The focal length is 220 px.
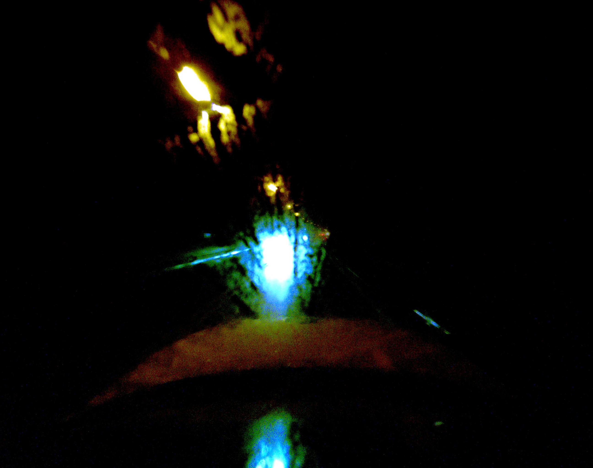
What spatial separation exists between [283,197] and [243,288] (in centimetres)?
1529

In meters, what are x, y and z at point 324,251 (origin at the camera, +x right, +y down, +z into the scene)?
(2.17, 1.66, 20.28)

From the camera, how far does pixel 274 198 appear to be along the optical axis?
20.0 metres

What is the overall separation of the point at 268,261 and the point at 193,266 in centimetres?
377

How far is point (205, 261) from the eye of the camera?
12272 mm

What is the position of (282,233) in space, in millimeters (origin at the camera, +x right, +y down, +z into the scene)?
(-2058, 91, 25330)

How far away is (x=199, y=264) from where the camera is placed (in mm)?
11395

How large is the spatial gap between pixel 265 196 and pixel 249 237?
7.79 metres

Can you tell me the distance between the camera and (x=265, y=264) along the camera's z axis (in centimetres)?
1142

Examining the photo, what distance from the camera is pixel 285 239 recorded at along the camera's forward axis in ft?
83.1

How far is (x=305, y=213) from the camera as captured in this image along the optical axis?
40.1 m

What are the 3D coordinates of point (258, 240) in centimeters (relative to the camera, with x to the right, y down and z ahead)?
(-576, 102, 3051)

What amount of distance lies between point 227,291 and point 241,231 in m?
18.7

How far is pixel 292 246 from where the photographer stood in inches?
1020

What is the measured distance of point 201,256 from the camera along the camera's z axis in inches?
572

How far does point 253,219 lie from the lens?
93.2 feet
